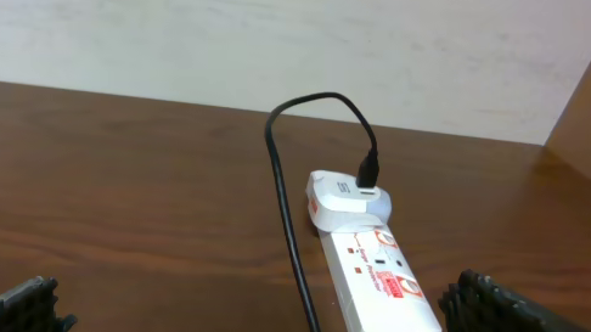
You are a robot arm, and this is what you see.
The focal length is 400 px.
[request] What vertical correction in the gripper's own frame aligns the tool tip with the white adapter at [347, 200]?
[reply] It's 9.6 cm down.
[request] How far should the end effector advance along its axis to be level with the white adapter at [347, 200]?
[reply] 23.1 cm more.
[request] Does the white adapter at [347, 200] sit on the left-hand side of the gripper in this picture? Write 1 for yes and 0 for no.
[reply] 0
